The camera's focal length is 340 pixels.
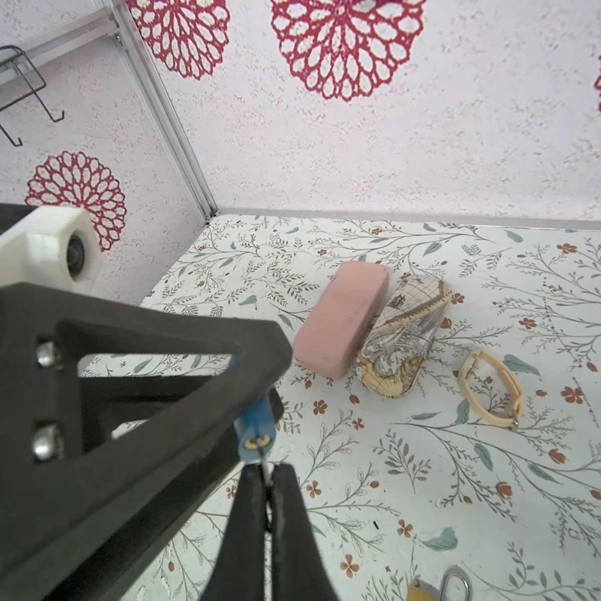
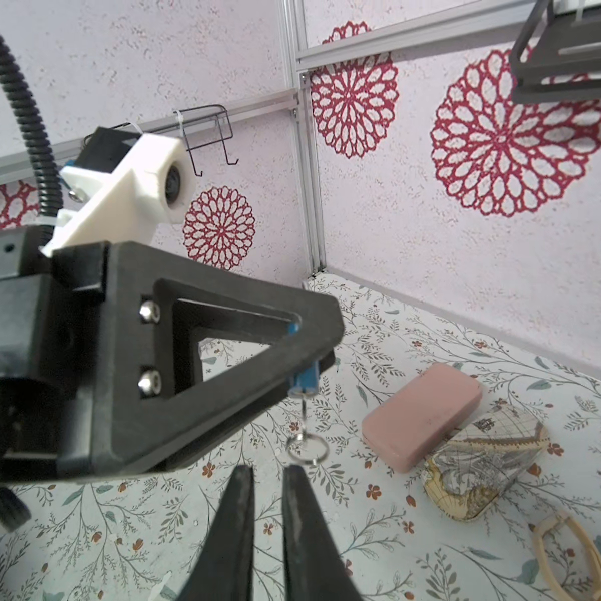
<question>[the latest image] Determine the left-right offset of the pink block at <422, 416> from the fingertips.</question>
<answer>19 centimeters right</answer>
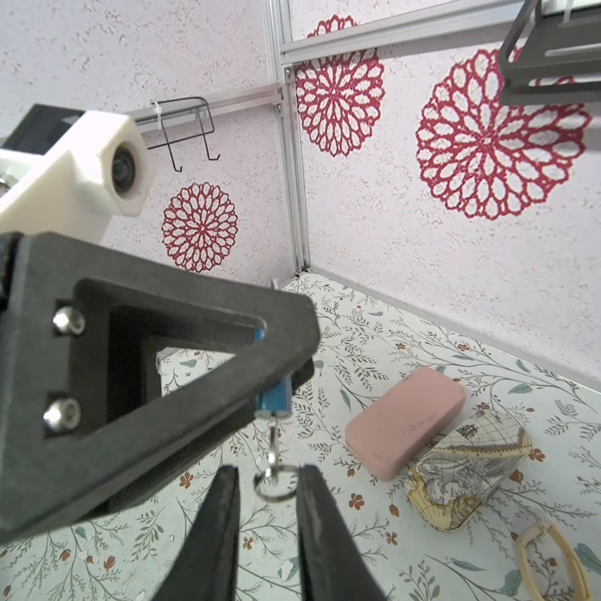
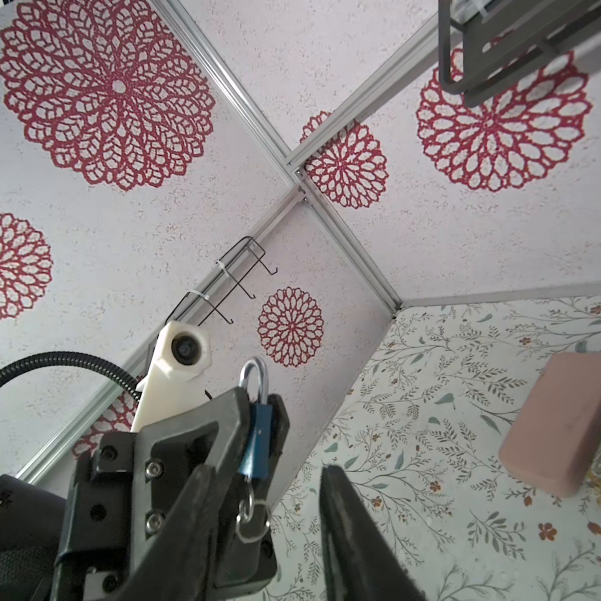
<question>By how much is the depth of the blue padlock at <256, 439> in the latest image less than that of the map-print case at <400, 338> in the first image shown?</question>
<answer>23 centimeters</answer>
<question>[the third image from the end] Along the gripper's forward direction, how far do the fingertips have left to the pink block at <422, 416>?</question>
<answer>approximately 24 centimeters</answer>
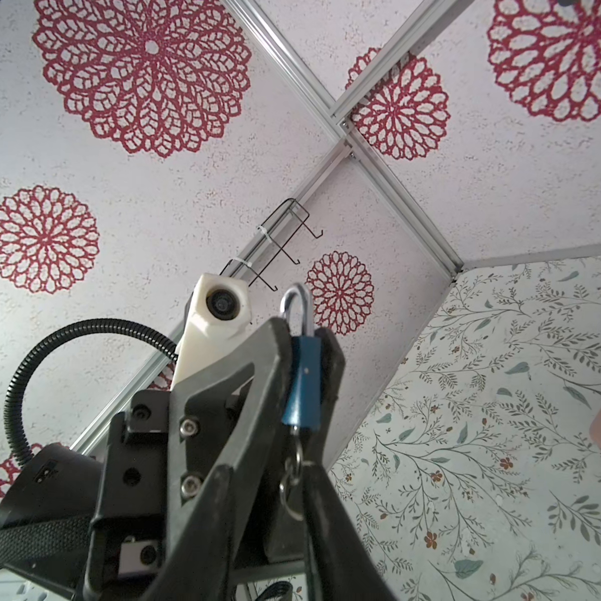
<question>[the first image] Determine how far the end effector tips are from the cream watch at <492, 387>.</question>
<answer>approximately 33 centimeters</answer>
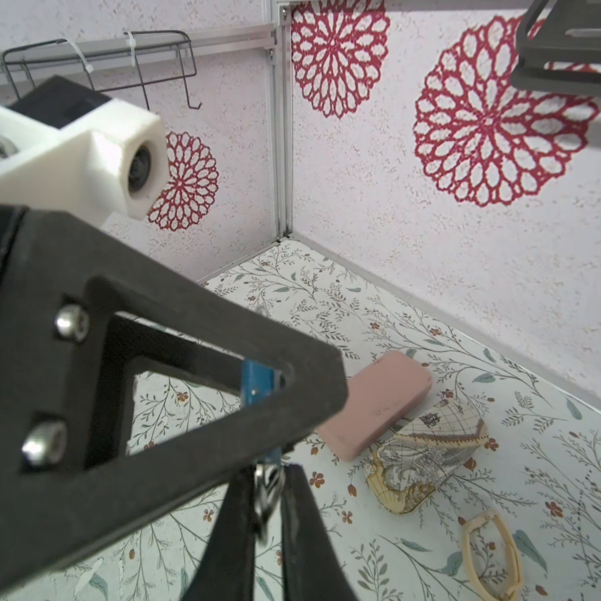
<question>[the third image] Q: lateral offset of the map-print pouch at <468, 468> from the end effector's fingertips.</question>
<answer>21 centimeters right</answer>
